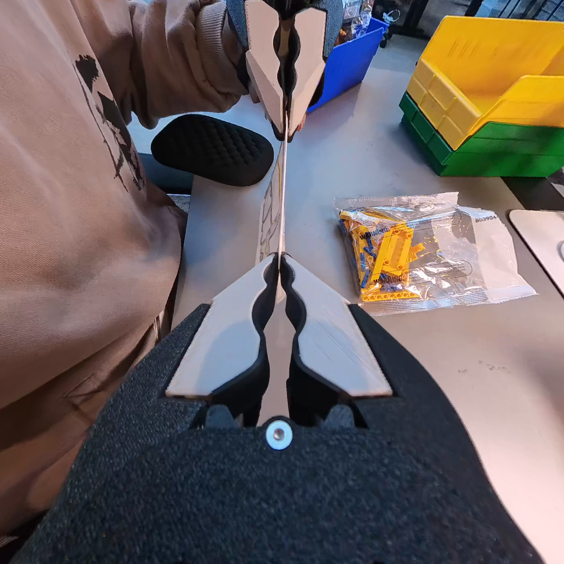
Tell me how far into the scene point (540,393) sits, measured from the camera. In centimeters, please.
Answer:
approx. 26.2 cm
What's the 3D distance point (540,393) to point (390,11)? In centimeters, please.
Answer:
approx. 486.6 cm
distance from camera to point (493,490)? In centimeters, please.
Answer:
approx. 4.7 cm
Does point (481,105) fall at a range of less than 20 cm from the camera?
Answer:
no
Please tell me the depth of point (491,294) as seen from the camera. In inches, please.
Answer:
approx. 10.7 in
